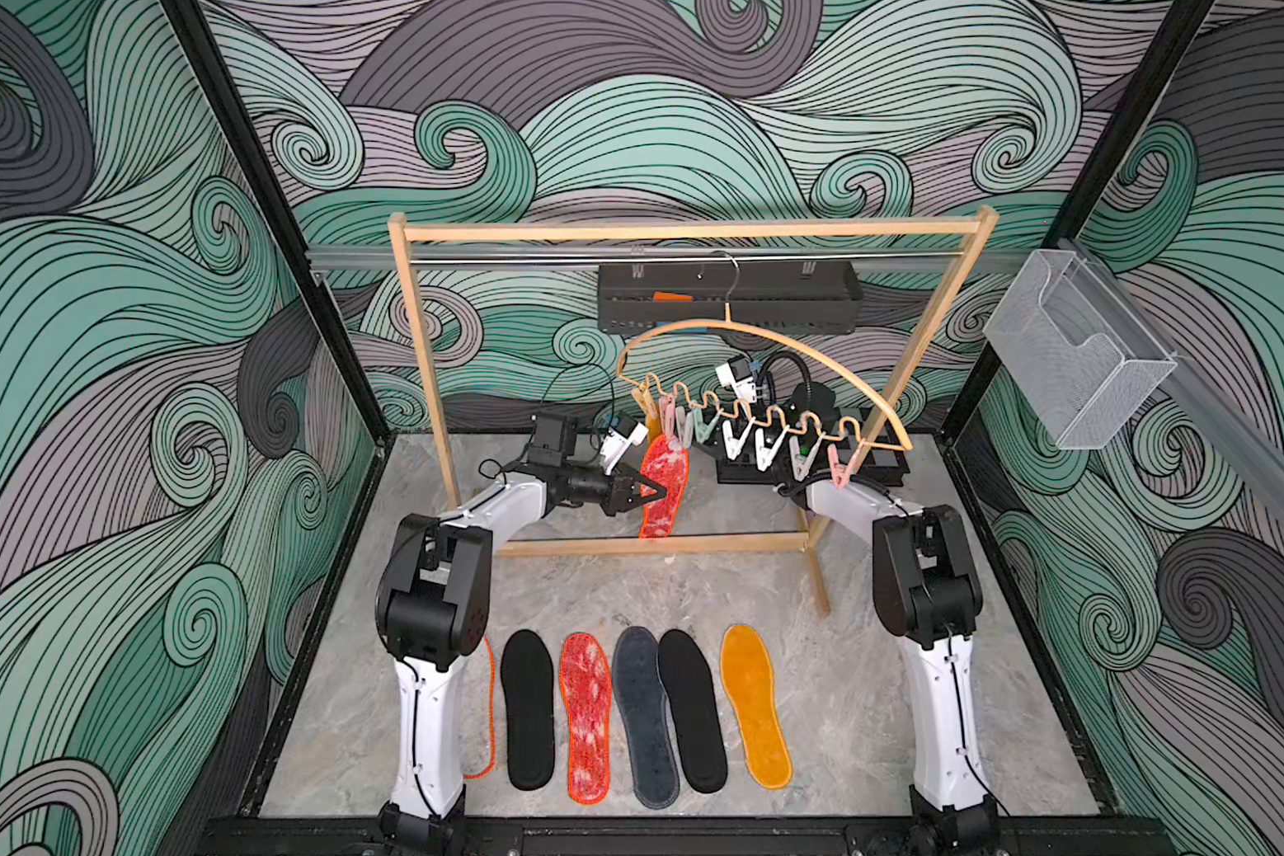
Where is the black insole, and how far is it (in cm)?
(526, 658), 92.6 cm
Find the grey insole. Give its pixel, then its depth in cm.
(641, 687), 89.0 cm
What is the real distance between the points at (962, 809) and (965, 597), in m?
0.236
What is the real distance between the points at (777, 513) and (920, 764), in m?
0.513
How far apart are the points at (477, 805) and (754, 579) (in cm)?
53.7
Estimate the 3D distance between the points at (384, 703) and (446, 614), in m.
0.416
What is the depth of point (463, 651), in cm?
57.8
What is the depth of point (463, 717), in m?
0.858
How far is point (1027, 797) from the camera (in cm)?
79.8
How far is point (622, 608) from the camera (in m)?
0.984
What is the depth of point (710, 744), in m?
0.832
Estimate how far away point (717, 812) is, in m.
0.791
